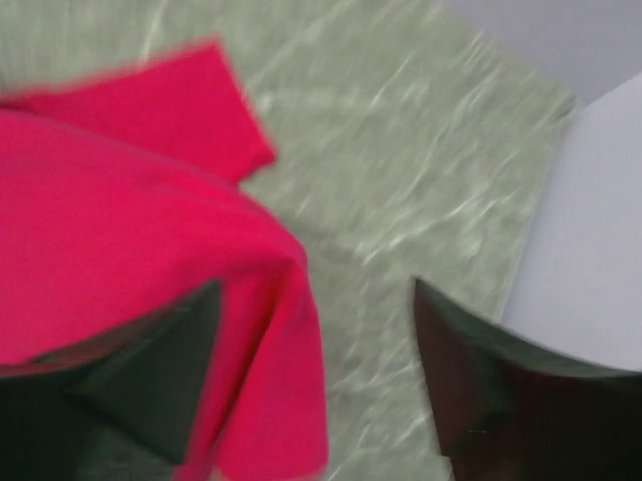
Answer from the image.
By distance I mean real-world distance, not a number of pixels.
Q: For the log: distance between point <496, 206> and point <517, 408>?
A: about 20.4 inches
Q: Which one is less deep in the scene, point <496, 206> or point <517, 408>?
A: point <517, 408>
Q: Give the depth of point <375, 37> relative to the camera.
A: about 21.5 inches
